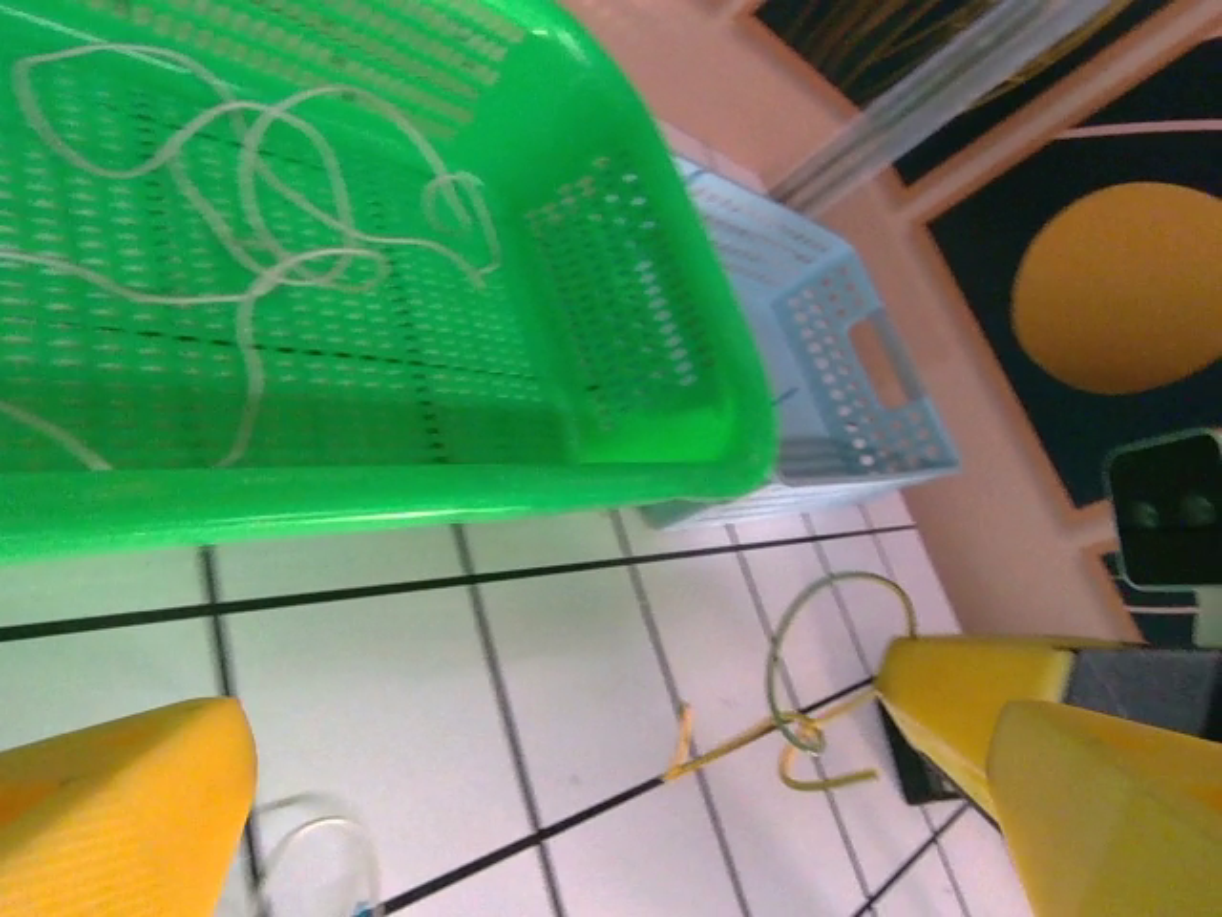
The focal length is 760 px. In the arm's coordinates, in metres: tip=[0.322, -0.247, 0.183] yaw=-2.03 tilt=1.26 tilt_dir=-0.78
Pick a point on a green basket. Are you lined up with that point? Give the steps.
Green basket: at (592, 381)
Spot straight below the gripper: (149, 893)
Offset right in the image ~ 0.120 m
Offset up in the image ~ 0.241 m
Image right, in the arm's axes = (cos(yaw), sin(yaw)) = (cos(-2.03), sin(-2.03)) = (-0.443, -0.896)
Image up, in the arm's axes = (-sin(yaw), cos(yaw)) = (0.896, -0.443)
Move = offset right * image right + offset up * image up = 0.120 * (-0.443, -0.896) + 0.241 * (0.896, -0.443) = (0.163, -0.214) m
New position = tip + move = (0.322, -0.247) + (0.163, -0.214) = (0.485, -0.461) m
Length of the move = sqrt(0.163**2 + (-0.214)**2) = 0.269 m
Lined up (within 0.02 m)? 0.269 >= 0.02, so no
